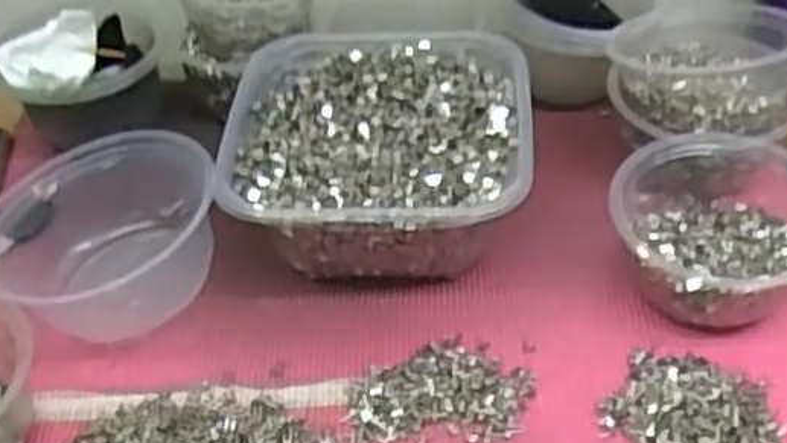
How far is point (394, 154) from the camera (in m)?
0.553
